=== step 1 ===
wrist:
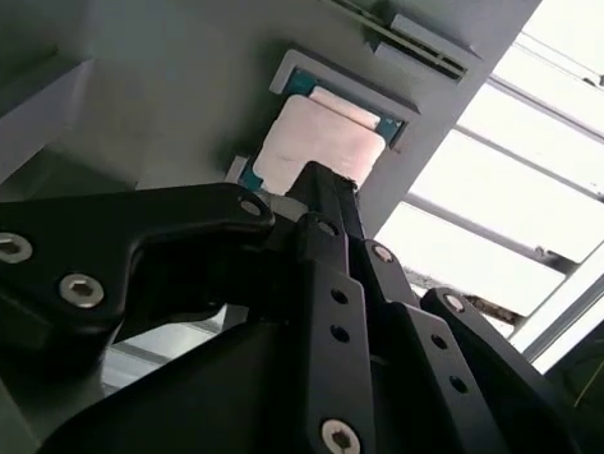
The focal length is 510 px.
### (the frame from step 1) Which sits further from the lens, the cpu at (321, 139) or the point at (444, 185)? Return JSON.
{"answer": "point at (444, 185)"}

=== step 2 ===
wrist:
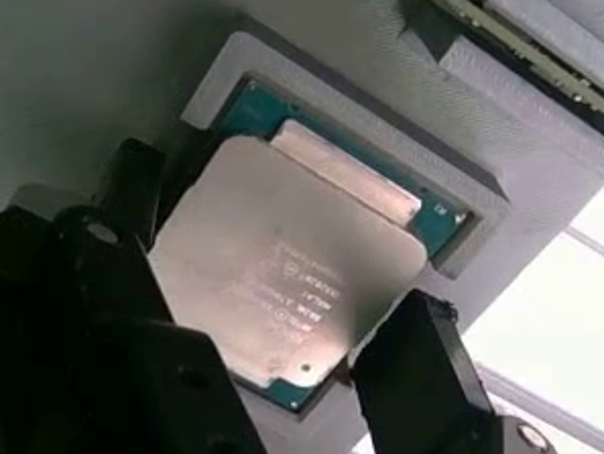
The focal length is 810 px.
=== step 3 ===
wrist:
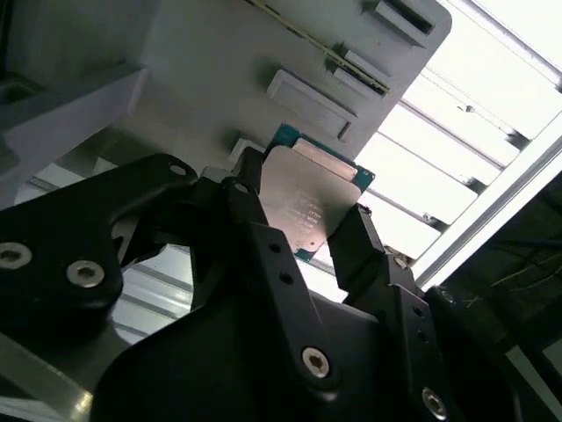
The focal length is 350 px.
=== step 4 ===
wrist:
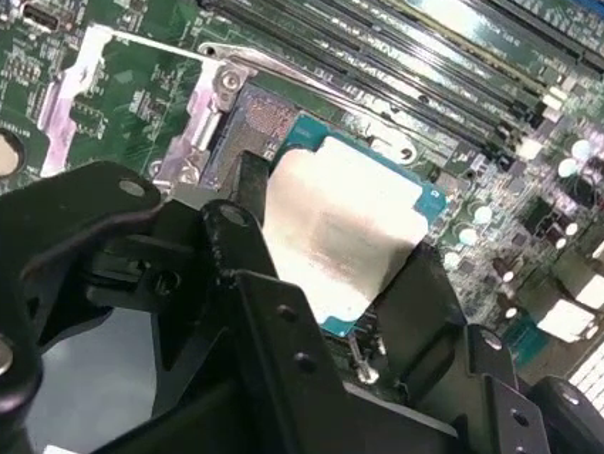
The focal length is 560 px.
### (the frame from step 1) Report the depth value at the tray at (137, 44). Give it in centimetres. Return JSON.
{"answer_cm": 19.2}

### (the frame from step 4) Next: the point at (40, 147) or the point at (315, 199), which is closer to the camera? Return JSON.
{"answer": "point at (315, 199)"}

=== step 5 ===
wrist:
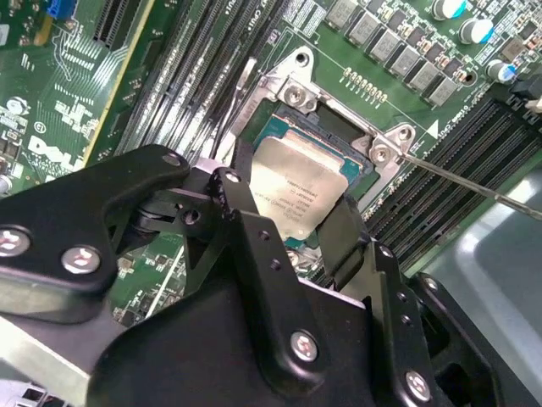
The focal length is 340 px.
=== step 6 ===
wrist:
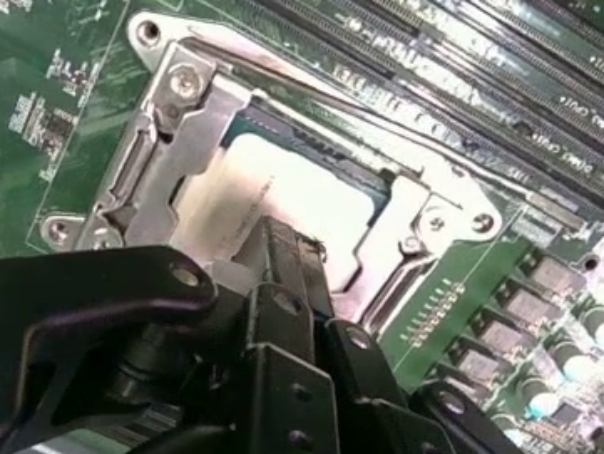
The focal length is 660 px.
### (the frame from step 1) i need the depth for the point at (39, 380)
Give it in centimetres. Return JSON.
{"answer_cm": 6.7}

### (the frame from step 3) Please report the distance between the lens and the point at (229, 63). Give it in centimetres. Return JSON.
{"answer_cm": 20.6}

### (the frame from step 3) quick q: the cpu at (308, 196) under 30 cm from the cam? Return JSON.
{"answer": true}

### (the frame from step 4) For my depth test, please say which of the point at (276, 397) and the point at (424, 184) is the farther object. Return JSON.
{"answer": "point at (424, 184)"}

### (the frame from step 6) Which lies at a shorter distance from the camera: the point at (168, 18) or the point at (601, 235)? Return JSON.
{"answer": "point at (168, 18)"}

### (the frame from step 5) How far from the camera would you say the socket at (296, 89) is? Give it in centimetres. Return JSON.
{"answer_cm": 13.4}

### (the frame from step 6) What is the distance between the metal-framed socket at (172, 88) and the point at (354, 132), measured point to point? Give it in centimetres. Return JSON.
{"answer_cm": 4.4}

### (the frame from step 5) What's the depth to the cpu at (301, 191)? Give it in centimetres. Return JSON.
{"answer_cm": 14.5}

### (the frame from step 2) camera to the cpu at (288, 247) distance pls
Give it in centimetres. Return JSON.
{"answer_cm": 14.3}

